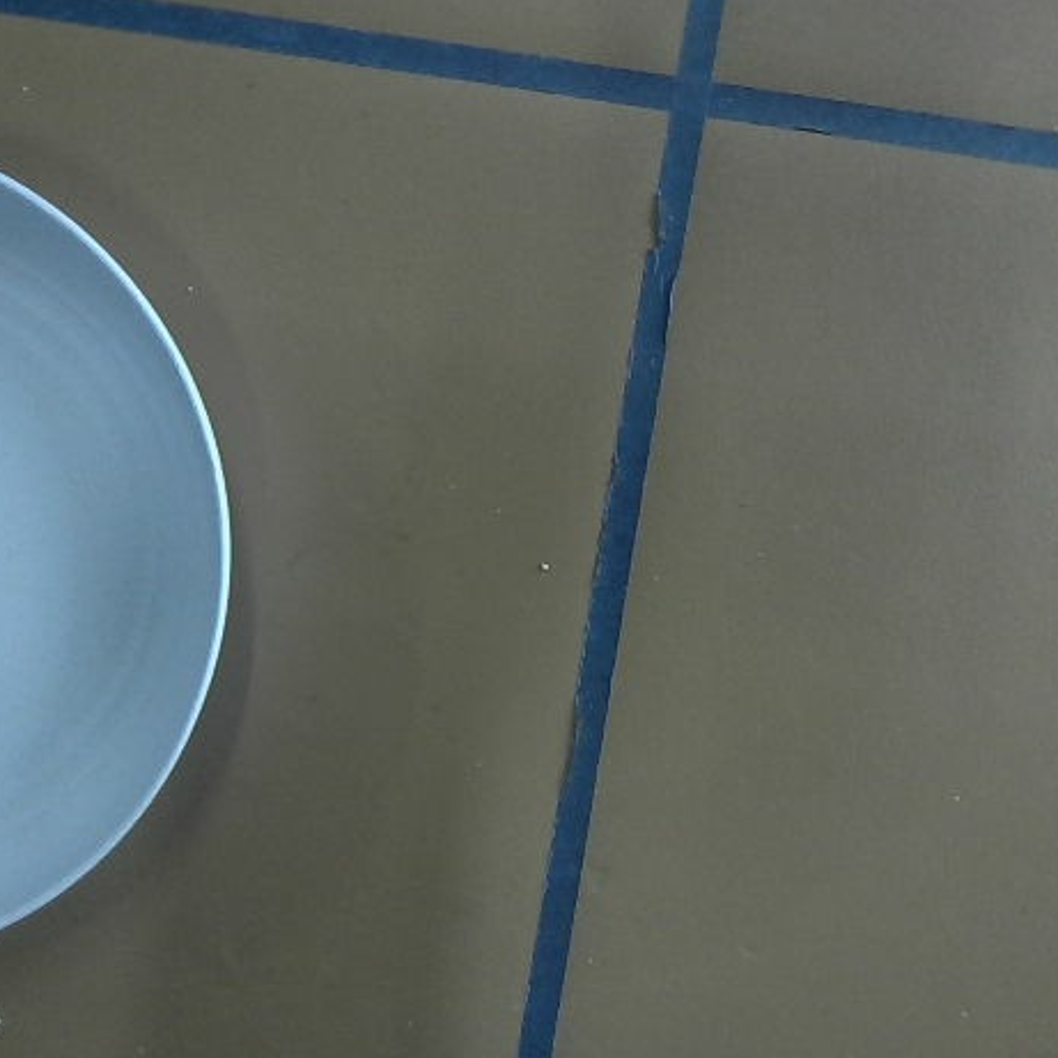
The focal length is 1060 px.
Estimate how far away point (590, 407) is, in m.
0.309
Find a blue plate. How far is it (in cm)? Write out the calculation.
Pixel: (35, 554)
Edge pixels: (34, 196), (34, 909)
Size in the image = 909 - 196 = 713 px
Real size: about 19.6 cm
Depth = focal length * real size / size in the image = 1060 * 19.6 / 713 = 29.1 cm
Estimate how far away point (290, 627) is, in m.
0.312
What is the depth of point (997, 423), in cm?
30.6
